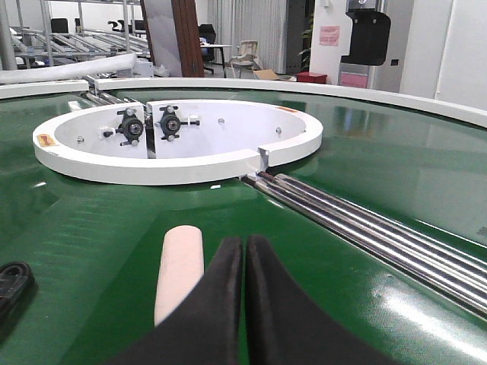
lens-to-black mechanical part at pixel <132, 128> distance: 1.043 m
